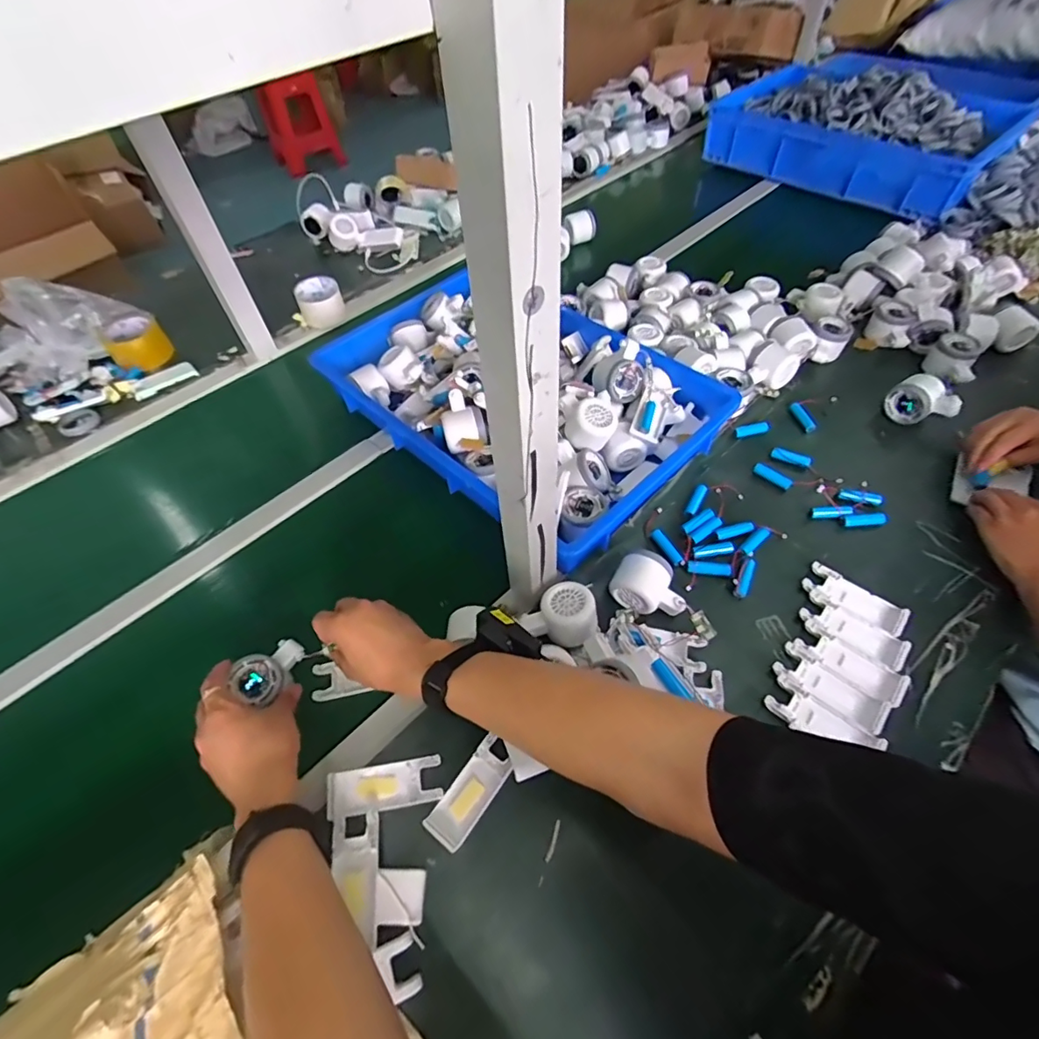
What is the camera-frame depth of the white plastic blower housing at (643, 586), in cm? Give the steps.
Edge pixels: (611, 596), (681, 596)
Real size across the line of sight ≈ 7.8 cm
Size in pixels = 681 − 611 = 70 px
Focal length ≈ 510 px
Distance from the camera = focal length × real size / size in pixels = 510 × 7.8 / 70 = 56.8 cm
